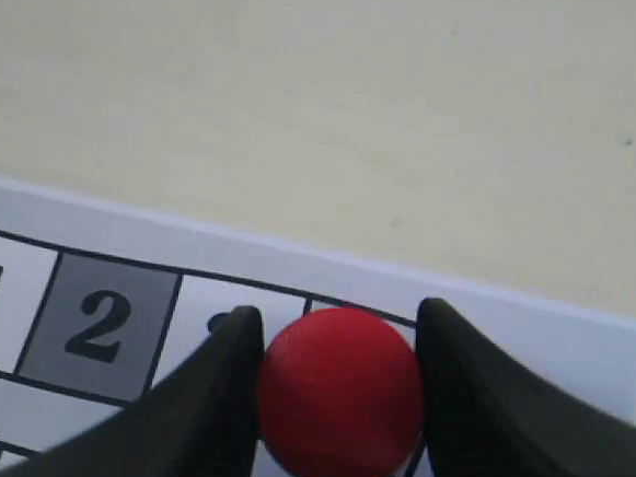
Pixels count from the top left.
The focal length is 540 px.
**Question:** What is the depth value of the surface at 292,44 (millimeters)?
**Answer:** Estimated at 211 millimeters.

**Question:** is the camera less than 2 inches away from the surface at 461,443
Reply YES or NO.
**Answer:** NO.

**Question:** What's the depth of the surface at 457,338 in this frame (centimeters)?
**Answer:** Approximately 9.6 centimeters.

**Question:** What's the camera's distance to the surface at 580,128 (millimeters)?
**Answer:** Roughly 189 millimeters.

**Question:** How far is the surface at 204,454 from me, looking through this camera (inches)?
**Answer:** About 2.8 inches.

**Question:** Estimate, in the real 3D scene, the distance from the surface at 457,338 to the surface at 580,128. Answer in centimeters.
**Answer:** I'd say 12.8 centimeters.

